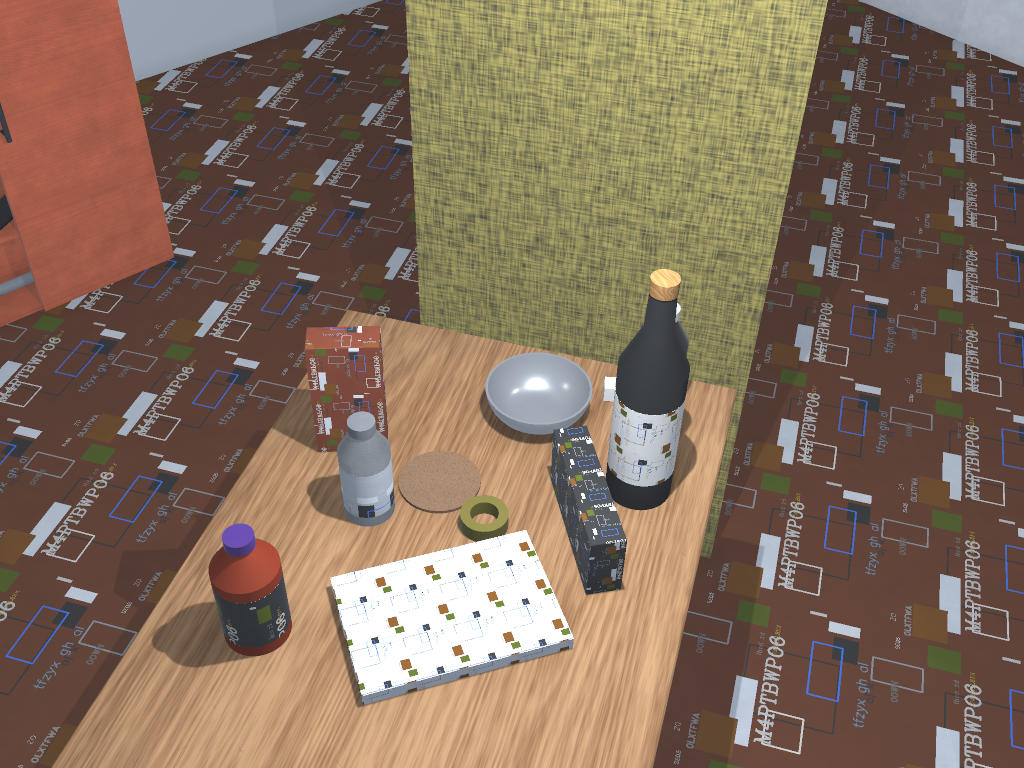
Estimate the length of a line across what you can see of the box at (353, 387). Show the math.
Real size ~ 8.3 cm
Opposite edges: (310, 390), (384, 385)
Size in the image = sqrt((384 - 310)**2 + (390 - 385)**2) = 74 px
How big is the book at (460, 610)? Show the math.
Real size ~ 21.7 cm
Opposite edges: (346, 641), (550, 586)
Size in the image = sqrt((550 - 346)**2 + (641 - 586)**2) = 211 px
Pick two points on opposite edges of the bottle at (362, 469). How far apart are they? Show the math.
Real size ~ 5.5 cm
Opposite edges: (339, 471), (391, 467)
Size in the image = sqrt((391 - 339)**2 + (471 - 467)**2) = 52 px
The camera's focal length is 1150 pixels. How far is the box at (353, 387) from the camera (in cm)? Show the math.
Distance from the camera = focal length * real size / size in the image = 1150 * 8.3 / 74 = 129.0 cm
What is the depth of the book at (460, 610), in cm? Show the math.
Distance from the camera = focal length * real size / size in the image = 1150 * 21.7 / 211 = 118.3 cm
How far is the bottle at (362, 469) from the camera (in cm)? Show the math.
Distance from the camera = focal length * real size / size in the image = 1150 * 5.5 / 52 = 121.6 cm
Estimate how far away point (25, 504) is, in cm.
219.7
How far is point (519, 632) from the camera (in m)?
1.161
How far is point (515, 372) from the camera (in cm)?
144.0
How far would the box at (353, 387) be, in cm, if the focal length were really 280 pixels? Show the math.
Distance from the camera = focal length * real size / size in the image = 280 * 8.3 / 74 = 31.4 cm
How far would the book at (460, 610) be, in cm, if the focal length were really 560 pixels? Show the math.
Distance from the camera = focal length * real size / size in the image = 560 * 21.7 / 211 = 57.6 cm
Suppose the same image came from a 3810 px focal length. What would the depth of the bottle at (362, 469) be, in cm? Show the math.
Distance from the camera = focal length * real size / size in the image = 3810 * 5.5 / 52 = 403.0 cm
